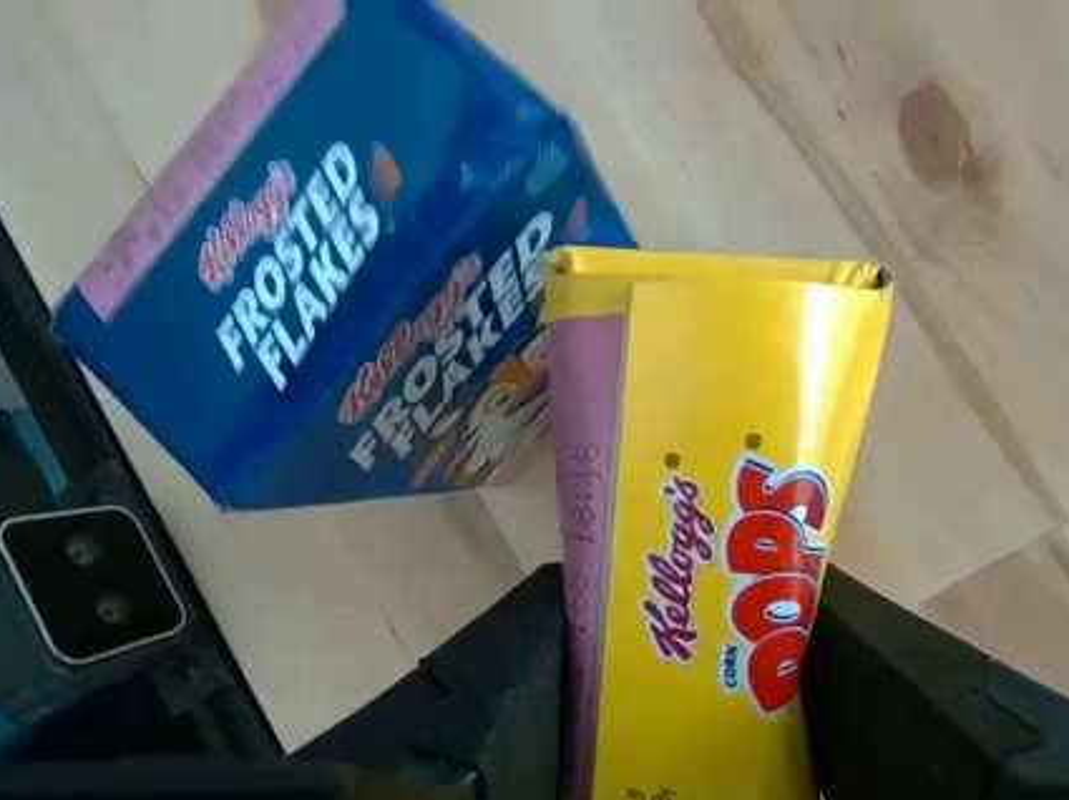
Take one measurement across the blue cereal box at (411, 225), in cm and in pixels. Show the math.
Actual span ≈ 7.0 cm
Endpoints: (206, 486), (524, 83)
Span in pixels = sqrt((524 - 206)^2 + (486 - 83)^2) = 513 px
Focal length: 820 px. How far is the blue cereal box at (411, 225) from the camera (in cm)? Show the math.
Depth = focal length * actual span / span in pixels = 820 * 7.0 / 513 = 11.2 cm
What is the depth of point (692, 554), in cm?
8.5
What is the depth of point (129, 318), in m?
0.11
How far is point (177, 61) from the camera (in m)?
0.25
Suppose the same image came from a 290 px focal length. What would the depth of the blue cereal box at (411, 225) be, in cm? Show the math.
Depth = focal length * actual span / span in pixels = 290 * 7.0 / 513 = 4.0 cm
